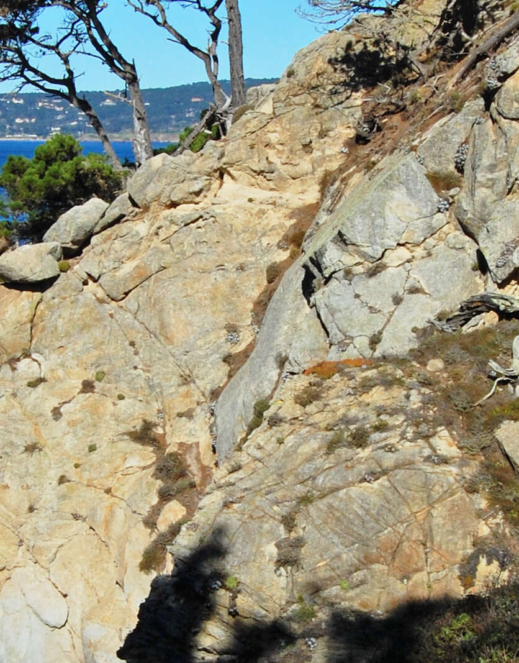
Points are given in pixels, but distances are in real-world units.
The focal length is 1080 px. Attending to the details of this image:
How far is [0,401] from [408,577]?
11327mm

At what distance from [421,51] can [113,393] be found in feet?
35.0

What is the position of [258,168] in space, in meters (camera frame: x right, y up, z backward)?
(-0.03, 3.85, -25.27)

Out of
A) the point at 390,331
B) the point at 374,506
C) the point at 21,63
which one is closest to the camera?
the point at 374,506

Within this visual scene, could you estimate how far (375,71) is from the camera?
85.5ft

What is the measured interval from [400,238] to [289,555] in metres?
6.67

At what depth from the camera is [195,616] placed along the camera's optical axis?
1658 cm

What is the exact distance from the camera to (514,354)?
56.6ft

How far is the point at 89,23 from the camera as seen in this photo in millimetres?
31890

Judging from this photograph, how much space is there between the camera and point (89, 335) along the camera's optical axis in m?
23.7

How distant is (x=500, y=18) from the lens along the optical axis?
23670 millimetres

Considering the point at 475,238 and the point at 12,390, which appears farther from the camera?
the point at 12,390

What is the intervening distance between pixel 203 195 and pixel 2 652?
10978mm

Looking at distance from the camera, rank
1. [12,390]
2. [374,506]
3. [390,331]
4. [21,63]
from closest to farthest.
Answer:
[374,506] < [390,331] < [12,390] < [21,63]

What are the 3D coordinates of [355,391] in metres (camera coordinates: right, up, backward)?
(1.58, -0.99, -18.07)

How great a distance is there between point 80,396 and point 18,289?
422 cm

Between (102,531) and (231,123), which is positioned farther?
(231,123)

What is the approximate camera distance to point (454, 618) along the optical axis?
1271 cm

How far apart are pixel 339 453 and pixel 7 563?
8.85m

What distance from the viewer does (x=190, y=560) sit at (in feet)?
54.8

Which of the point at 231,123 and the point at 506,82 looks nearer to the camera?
the point at 506,82

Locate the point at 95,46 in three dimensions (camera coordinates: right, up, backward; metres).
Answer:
(-4.98, 8.69, -32.21)

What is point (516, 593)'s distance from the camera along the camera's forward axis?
12434 millimetres
